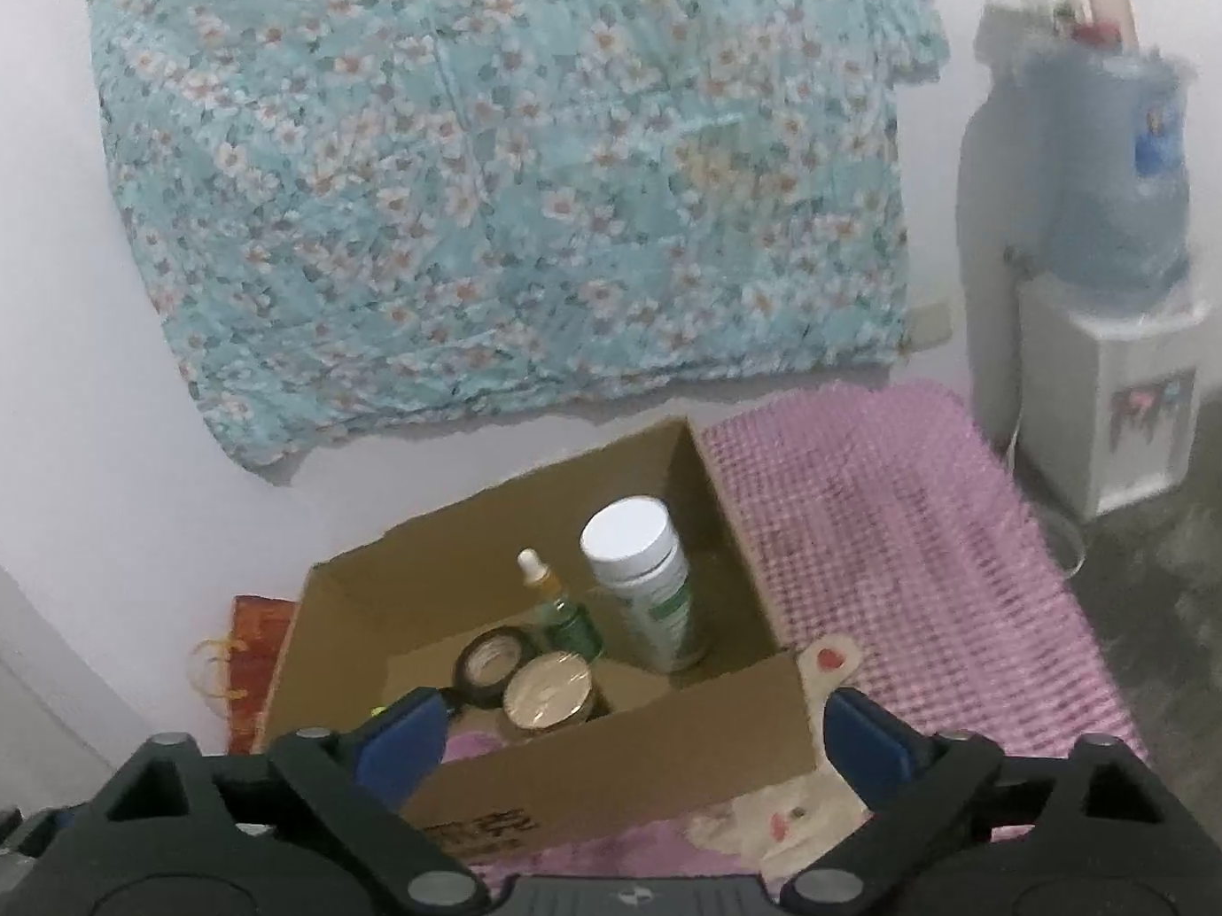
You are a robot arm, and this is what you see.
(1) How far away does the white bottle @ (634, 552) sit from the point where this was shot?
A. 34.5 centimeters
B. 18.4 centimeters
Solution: A. 34.5 centimeters
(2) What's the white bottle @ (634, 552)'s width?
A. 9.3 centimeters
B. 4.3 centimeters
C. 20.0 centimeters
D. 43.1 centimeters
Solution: B. 4.3 centimeters
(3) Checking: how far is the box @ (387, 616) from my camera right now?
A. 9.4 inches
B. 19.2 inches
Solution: B. 19.2 inches
